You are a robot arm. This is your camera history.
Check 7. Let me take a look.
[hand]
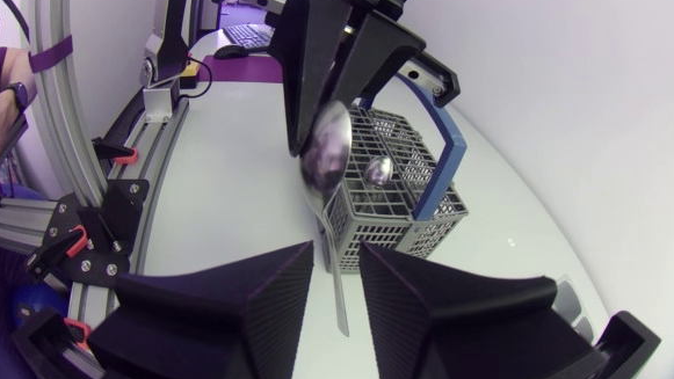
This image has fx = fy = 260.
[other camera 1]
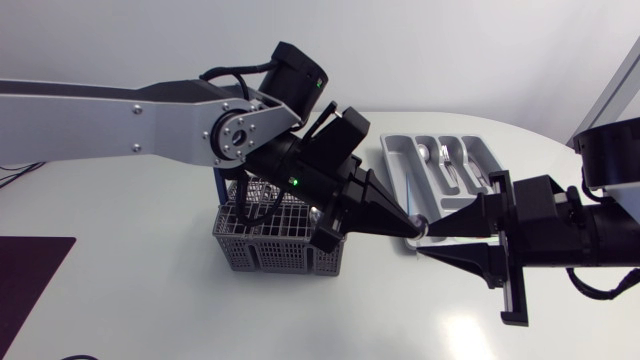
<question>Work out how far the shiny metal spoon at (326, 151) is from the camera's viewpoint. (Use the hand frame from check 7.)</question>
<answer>~3.5 in.</answer>
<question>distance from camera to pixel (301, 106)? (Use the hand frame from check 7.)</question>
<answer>~3.5 in.</answer>
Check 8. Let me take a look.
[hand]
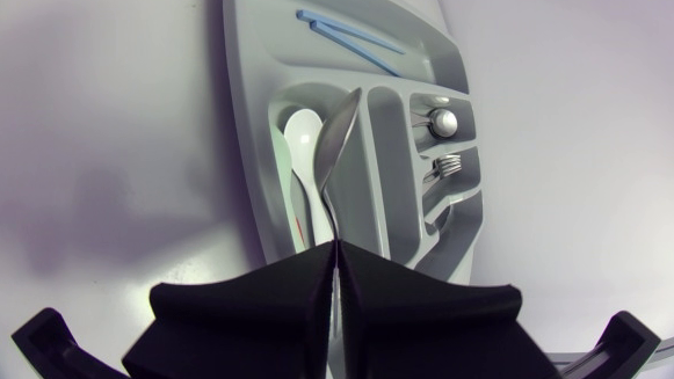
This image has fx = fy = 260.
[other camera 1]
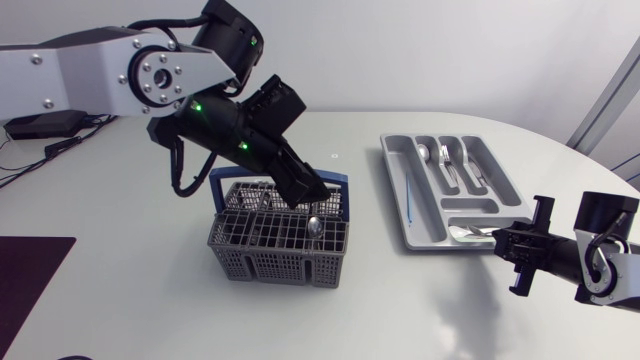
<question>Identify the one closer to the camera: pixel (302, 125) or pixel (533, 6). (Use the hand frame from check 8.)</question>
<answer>Pixel (302, 125).</answer>
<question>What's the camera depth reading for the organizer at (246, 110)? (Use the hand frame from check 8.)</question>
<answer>~3.9 in.</answer>
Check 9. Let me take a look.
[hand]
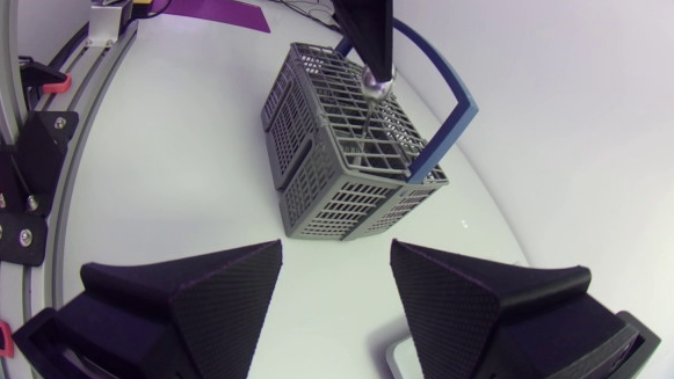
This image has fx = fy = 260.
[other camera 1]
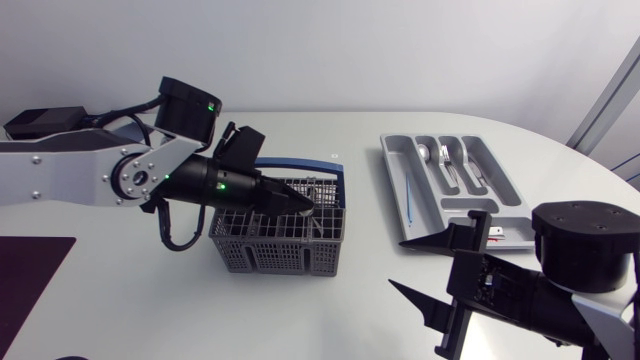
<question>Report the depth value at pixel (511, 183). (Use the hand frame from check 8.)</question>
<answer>~21.7 in.</answer>
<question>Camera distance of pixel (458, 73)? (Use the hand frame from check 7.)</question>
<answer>~34.7 in.</answer>
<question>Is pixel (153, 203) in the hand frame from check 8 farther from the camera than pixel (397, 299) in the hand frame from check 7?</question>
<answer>Yes.</answer>
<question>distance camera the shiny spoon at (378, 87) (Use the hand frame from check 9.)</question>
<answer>~7.7 in.</answer>
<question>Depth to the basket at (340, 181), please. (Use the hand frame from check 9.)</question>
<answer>~8.0 in.</answer>
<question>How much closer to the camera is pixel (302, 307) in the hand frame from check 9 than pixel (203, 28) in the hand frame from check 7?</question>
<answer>128.3 in.</answer>
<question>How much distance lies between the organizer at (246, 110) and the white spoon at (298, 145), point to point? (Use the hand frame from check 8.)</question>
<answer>~2.1 in.</answer>
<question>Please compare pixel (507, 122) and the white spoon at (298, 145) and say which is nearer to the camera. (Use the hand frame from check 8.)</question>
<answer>The white spoon at (298, 145).</answer>
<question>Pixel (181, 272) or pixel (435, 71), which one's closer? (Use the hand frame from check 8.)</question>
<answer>Pixel (181, 272).</answer>
